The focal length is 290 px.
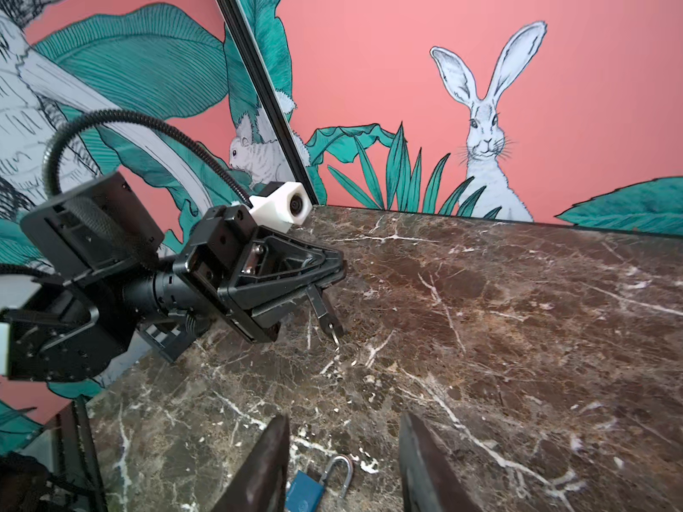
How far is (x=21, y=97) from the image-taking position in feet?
1.587

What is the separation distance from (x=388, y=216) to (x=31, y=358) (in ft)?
2.054

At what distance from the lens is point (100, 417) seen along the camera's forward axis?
1.718 ft

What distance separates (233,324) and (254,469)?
173 mm

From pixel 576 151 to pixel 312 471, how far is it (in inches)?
22.56

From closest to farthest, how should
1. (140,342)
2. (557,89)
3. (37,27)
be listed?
(557,89) → (37,27) → (140,342)

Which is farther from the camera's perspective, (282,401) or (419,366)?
(282,401)

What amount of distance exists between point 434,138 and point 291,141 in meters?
0.437

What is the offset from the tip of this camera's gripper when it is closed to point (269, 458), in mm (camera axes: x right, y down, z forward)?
(-17, -7, -24)

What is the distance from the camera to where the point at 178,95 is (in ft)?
2.128

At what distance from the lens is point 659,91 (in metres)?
0.368

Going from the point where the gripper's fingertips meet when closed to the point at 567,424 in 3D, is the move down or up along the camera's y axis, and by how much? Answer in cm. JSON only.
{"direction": "down", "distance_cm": 10.6}

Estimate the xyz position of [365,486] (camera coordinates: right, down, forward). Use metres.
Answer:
(0.026, 0.233, 0.302)

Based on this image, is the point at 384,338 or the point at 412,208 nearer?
the point at 384,338

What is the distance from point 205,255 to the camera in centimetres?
20.3

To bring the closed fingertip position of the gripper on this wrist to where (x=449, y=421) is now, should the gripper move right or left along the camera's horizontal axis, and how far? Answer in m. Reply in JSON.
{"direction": "right", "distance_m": 0.125}

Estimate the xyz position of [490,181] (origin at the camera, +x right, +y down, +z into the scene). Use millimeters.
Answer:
(290, -135, 562)

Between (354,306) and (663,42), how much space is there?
0.508 meters

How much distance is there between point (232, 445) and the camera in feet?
1.288

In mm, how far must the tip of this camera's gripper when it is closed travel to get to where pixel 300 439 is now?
326

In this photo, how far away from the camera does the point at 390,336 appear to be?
440 millimetres

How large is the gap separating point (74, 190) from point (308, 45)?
1.992 feet

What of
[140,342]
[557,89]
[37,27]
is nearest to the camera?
[557,89]

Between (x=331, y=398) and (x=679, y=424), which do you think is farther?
(x=331, y=398)

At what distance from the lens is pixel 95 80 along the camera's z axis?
1.795ft

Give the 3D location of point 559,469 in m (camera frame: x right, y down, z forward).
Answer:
(0.204, 0.186, 0.261)

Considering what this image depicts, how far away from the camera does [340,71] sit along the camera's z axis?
636 mm
